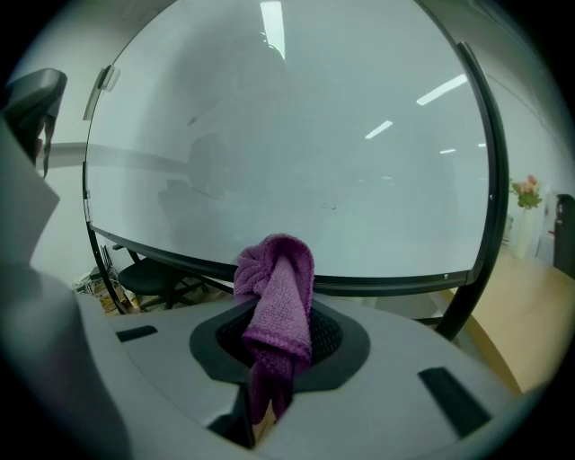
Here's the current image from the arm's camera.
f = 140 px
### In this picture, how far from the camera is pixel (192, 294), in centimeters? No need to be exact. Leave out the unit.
99

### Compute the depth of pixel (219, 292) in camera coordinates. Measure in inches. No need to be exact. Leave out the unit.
44

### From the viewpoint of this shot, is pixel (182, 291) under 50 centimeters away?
No.

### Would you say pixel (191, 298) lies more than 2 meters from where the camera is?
No.

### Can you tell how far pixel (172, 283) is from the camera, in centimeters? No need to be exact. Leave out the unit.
63

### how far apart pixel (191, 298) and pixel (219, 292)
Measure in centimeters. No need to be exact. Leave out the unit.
26

